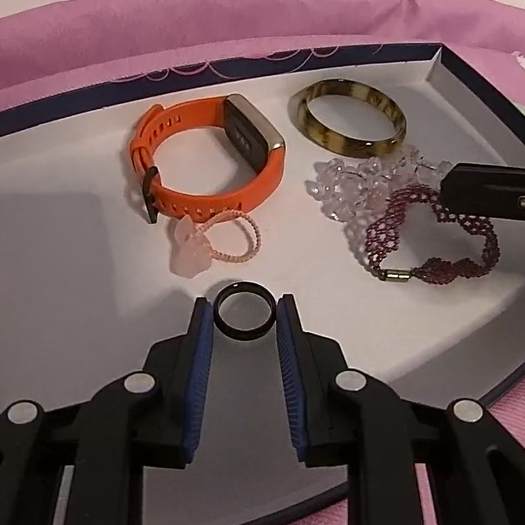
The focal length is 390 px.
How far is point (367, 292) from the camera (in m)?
0.142
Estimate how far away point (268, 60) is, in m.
0.196
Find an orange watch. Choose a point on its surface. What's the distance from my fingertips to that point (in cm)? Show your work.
Where the fingertips would meet: pixel (241, 310), depth ≈ 13.1 cm
Orange watch: pixel (254, 137), depth ≈ 16.5 cm
Forward = object depth - fingertip depth = 16.5 - 13.1 = 3.4 cm
Right of the fingertips ≈ 0.6 cm
Down from the fingertips ≈ -6.6 cm
Distance = sqrt(forward^2 + right^2 + down^2) = sqrt(3.4^2 + 0.6^2 + (-6.6)^2) = 7.4 cm
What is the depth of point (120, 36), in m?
0.230
